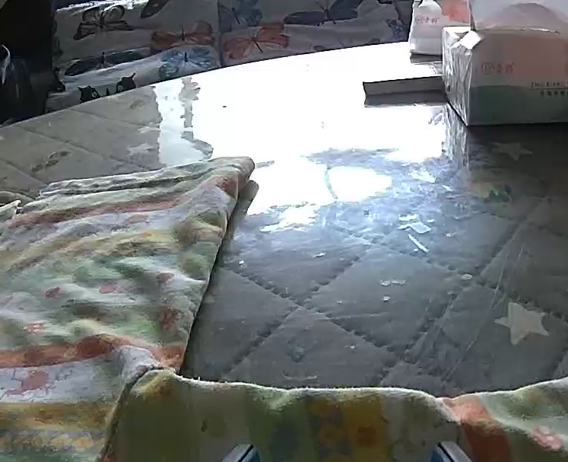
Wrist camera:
Figure out whether the point at (535, 74) or the spot at (515, 338) is nearer the camera.
the spot at (515, 338)
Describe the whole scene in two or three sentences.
Bright light reflects off a glossy, clear-covered table with a grey quilted cloth that has star shapes on it. A striped, flowery cloth in green, yellow, orange and white lies on the left and runs along the near edge. A pale box with pink and green printing sits at the back right, and butterfly-patterned fabric is visible behind the table.
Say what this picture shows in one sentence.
A table with a shiny clear cover over a quilted star-patterned cloth, with a colorful patterned cloth on the left and along the front and a pale box at the back right.
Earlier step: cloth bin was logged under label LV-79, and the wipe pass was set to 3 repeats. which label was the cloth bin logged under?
LV-79
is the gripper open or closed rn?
Open, the tips are apart
